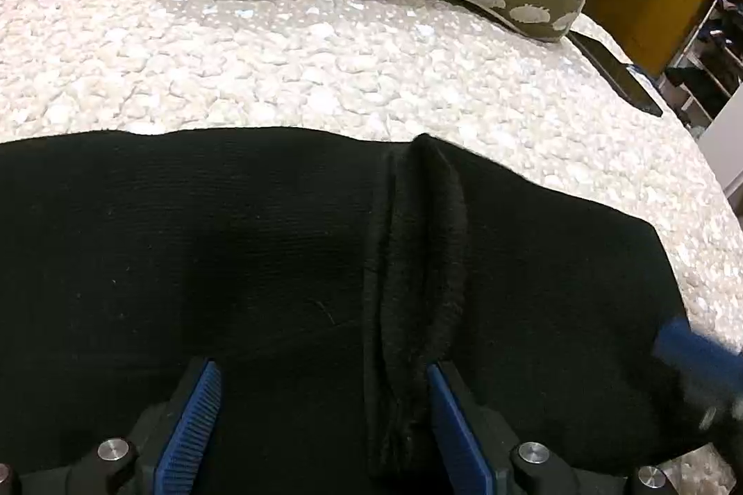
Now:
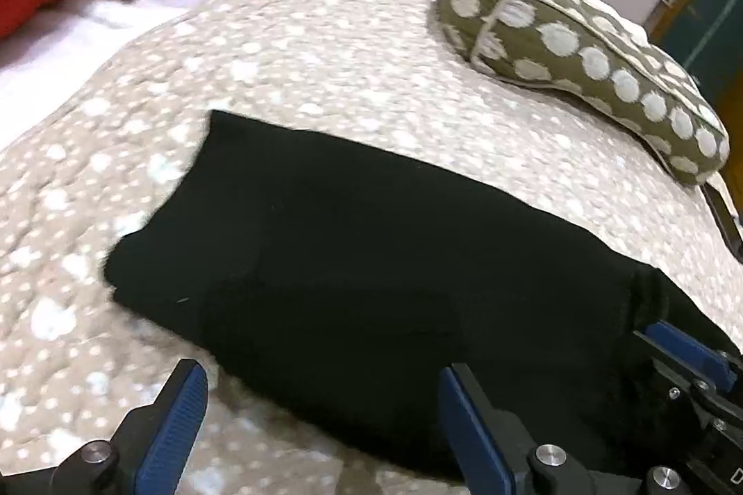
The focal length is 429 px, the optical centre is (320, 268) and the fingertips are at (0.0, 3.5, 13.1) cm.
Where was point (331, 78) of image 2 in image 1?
[0, 81]
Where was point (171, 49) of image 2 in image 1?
out of view
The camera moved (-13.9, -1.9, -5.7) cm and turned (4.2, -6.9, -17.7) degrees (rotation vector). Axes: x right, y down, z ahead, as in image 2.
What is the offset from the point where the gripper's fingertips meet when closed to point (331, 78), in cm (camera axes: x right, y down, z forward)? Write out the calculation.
Match in image 1: (0, 81)
Lens distortion: too large to triangulate
Depth by eye ≈ 27.7 cm
Right of the camera ≈ 0.8 cm
Down from the camera ≈ -13.1 cm
From the fingertips = (right, down, depth) - fingertips = (0.8, -13.1, 27.7) - (0.0, 3.5, 13.1) = (0.8, -16.6, 14.6) cm
Would closing now pinch that exact spot? no
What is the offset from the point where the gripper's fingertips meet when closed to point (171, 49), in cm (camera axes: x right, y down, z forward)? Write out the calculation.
Match in image 1: out of view, so can't triangulate
Depth by eye ≈ 23.5 cm
Right of the camera ≈ -9.4 cm
Down from the camera ≈ -13.9 cm
From the fingertips = (right, down, depth) - fingertips = (-9.4, -13.9, 23.5) - (0.0, 3.5, 13.1) = (-9.4, -17.4, 10.4) cm
Would closing now pinch that exact spot? no
